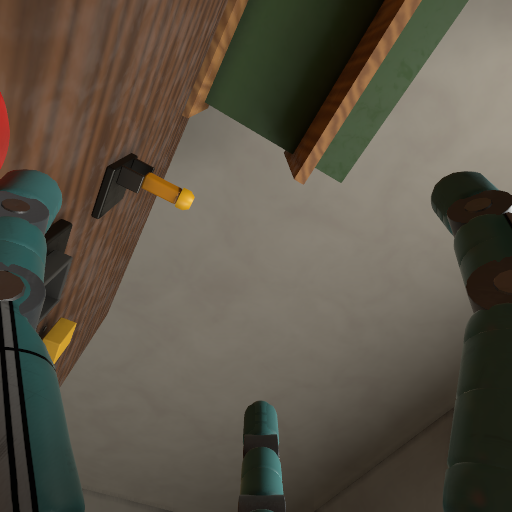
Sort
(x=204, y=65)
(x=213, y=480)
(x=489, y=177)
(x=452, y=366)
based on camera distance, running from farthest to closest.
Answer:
(x=213, y=480), (x=452, y=366), (x=489, y=177), (x=204, y=65)

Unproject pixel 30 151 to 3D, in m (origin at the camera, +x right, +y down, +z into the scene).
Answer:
(-0.165, -0.076, 0.230)

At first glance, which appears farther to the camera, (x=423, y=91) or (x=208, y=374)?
(x=208, y=374)

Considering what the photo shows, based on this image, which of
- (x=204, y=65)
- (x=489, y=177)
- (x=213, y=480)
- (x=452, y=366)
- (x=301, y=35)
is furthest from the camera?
(x=213, y=480)

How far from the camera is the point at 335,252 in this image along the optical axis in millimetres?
1760

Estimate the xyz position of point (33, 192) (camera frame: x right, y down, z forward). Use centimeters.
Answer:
(-6.8, -1.9, 9.6)

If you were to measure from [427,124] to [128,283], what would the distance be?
5.823 feet

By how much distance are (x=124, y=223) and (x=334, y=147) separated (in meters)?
0.649

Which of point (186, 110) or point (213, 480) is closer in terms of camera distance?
point (186, 110)

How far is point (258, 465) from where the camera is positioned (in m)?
0.134

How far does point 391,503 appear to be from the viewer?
251.0cm

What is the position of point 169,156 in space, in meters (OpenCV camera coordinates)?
(-0.237, -0.272, 0.859)

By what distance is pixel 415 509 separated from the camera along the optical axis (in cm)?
232.6

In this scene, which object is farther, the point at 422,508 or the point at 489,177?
the point at 422,508

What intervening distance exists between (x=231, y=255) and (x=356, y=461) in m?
2.306

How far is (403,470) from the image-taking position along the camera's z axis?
8.337 ft

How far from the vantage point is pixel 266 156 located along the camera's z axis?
4.951ft

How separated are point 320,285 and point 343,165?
39.33 inches

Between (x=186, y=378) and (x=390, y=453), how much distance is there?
6.244 feet

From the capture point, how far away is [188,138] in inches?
57.89

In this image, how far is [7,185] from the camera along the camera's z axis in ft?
0.307

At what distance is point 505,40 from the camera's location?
1.285 metres

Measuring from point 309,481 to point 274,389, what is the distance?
1326 mm
